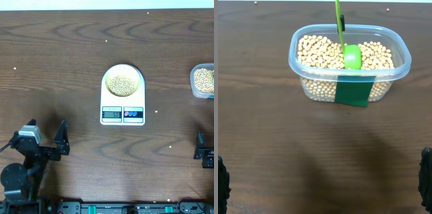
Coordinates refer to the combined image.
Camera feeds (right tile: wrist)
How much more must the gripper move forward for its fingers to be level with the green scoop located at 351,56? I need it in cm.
21.3
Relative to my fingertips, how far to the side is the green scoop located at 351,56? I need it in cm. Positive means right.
+4.6
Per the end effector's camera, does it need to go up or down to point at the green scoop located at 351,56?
up
